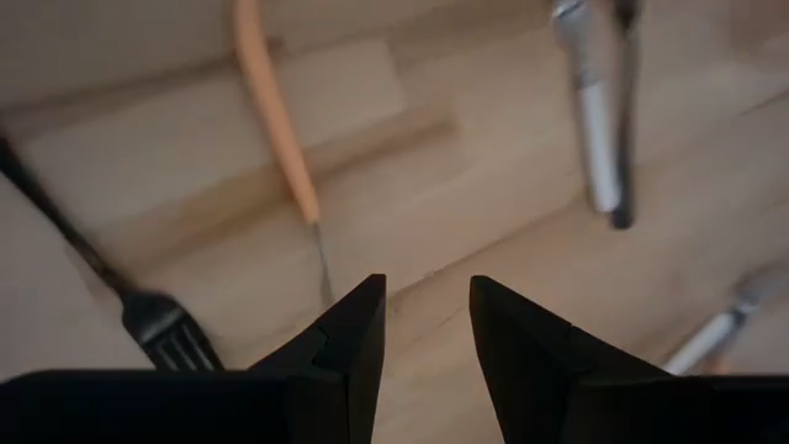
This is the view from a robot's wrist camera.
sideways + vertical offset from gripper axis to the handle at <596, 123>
To point right at the handle at <596, 123>, I need to shift 0.126m right and 0.028m up.

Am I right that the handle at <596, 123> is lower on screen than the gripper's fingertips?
No.

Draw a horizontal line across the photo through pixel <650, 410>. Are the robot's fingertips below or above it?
The robot's fingertips appear above pixel <650, 410> in the photo.

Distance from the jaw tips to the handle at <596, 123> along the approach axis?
In the pointing direction, the distance still to close between the jaws and the handle at <596, 123> is 0.185m.

